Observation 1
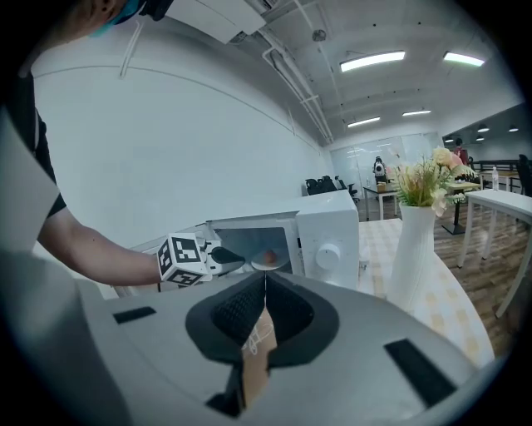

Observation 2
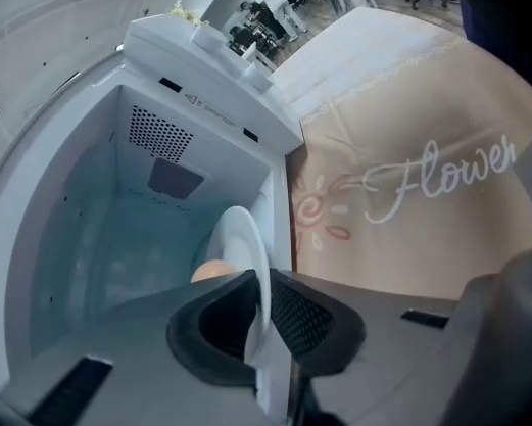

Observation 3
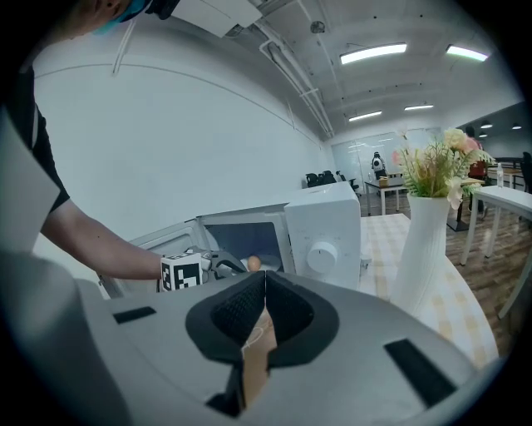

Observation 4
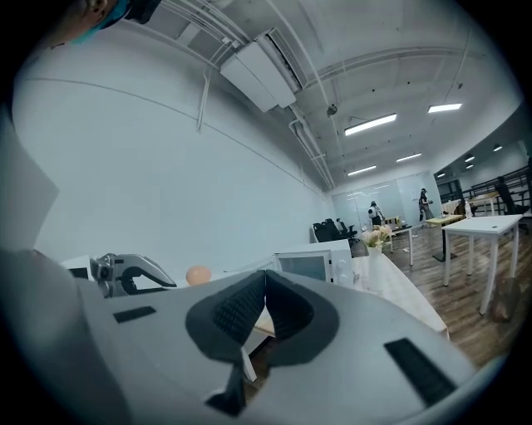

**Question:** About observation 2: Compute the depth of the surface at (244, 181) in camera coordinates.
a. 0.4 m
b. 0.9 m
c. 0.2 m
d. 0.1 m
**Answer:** c

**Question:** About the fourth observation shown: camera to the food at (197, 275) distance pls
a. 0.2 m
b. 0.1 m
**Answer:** a

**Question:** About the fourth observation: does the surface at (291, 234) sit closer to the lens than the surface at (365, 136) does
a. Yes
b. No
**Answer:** a

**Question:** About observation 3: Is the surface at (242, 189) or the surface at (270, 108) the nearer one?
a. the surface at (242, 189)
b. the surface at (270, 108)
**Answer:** a

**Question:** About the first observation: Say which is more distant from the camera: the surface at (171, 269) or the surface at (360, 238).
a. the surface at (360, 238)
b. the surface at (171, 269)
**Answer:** a

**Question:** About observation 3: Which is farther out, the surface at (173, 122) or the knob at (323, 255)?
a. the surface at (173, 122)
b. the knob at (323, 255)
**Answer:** a

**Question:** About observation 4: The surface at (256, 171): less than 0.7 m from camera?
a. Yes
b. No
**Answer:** b

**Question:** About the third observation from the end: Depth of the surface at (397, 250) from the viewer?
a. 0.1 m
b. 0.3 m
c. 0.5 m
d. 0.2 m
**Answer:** a

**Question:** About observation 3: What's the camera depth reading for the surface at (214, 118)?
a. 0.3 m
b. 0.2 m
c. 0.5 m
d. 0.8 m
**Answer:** d

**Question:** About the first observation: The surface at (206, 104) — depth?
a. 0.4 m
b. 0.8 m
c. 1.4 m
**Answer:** b

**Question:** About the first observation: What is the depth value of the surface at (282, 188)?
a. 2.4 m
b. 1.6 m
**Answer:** b

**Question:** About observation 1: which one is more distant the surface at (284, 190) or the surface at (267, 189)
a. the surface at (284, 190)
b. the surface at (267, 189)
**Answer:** a

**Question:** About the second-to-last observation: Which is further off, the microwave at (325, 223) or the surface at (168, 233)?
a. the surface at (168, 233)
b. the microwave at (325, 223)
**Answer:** a

